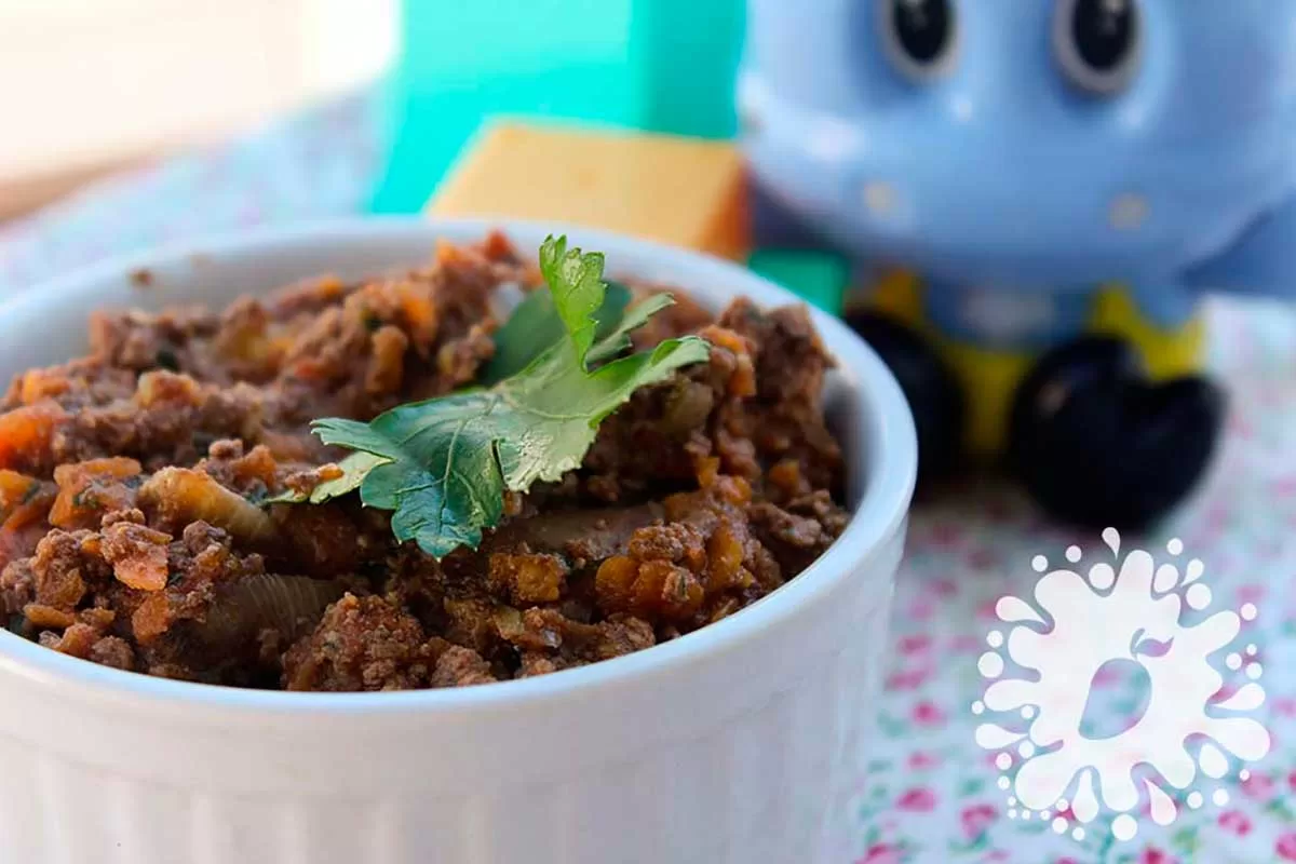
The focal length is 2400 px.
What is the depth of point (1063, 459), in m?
0.297
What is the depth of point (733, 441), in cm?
22.4
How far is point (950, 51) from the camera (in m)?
0.291
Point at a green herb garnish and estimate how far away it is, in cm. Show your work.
Pixel: (512, 413)
Edges: (283, 498), (667, 296)
Size in the image = sqrt((667 - 283)^2 + (498 - 296)^2) = 434 px
Real size ≈ 3.9 cm
Depth = focal length * real size / size in the image = 2400 * 3.9 / 434 = 21.6 cm
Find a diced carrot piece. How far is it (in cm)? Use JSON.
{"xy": [92, 489], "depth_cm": 21.3}
